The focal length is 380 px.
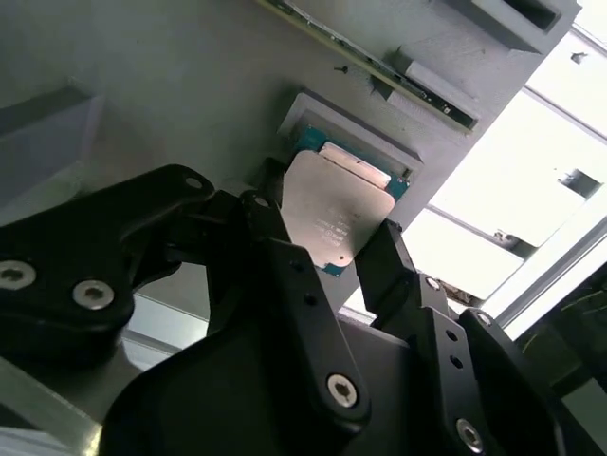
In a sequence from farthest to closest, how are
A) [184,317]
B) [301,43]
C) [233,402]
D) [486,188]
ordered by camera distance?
1. [184,317]
2. [486,188]
3. [301,43]
4. [233,402]

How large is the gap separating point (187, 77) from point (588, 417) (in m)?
1.808

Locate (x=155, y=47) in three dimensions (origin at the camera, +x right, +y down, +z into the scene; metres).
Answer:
(-0.055, -0.067, 0.140)

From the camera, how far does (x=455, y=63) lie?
0.459 feet

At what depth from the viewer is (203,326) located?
22.2cm

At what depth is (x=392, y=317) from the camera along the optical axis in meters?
0.119

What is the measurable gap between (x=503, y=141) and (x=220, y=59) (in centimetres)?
12.3

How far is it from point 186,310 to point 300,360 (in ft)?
0.537

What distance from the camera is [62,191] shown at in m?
0.172

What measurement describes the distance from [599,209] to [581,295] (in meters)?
1.296

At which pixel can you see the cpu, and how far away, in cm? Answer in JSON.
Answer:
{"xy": [334, 204], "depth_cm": 14.4}

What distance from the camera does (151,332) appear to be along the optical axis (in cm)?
22.6

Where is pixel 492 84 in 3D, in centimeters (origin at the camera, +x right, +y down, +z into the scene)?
(7.3, -5.4, 14.3)

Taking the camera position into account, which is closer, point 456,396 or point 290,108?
point 456,396

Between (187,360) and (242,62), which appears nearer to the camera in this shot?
(187,360)

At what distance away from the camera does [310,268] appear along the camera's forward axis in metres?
0.091

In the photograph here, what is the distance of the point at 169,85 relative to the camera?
0.147m

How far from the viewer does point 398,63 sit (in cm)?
13.5
